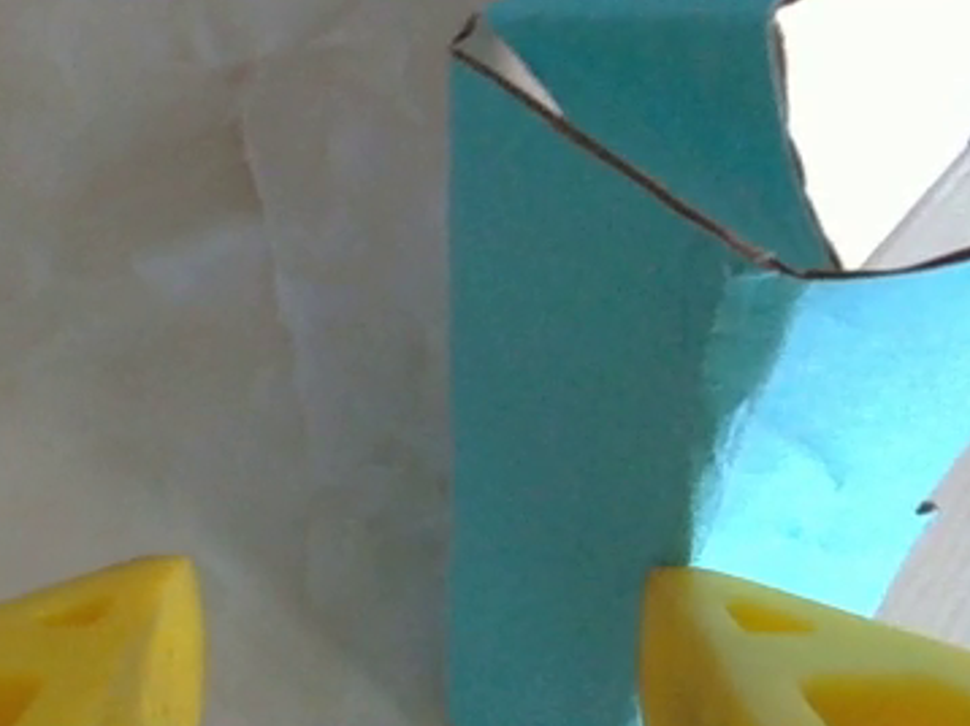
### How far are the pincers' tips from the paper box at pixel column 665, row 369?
3.2 cm

